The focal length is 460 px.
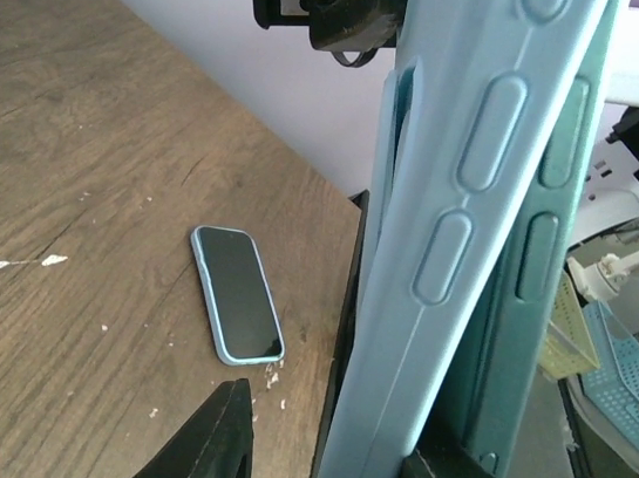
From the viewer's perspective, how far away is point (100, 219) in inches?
16.40

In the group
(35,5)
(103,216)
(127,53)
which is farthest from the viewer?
(127,53)

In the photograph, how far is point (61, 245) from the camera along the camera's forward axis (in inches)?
14.83

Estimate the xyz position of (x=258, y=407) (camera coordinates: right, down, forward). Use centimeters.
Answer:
(-5.6, 15.5, 42.1)

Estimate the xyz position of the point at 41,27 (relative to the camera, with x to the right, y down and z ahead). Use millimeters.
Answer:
(-313, -238, 503)

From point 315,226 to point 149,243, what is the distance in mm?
266

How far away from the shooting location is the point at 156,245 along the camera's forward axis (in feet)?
1.46

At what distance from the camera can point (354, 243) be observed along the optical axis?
69.7 cm

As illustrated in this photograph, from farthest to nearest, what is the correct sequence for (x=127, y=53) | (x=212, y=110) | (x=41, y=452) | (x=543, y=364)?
(x=543, y=364)
(x=212, y=110)
(x=127, y=53)
(x=41, y=452)

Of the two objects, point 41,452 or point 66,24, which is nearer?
point 41,452

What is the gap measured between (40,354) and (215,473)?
0.32 meters

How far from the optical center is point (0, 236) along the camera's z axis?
34.7cm

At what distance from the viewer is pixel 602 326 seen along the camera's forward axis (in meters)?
1.05

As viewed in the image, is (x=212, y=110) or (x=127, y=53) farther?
(x=212, y=110)

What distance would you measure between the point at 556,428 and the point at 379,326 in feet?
2.94

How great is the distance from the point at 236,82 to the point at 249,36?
7.5cm

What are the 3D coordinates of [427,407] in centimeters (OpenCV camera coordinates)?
(1.5, 2.3, 6.4)

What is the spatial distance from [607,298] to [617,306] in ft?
0.46

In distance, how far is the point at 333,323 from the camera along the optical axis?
0.56 metres

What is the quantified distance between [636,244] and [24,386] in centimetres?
148.7

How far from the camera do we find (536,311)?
61 mm

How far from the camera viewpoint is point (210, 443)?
0.06 meters

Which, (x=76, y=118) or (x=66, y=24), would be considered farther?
(x=66, y=24)
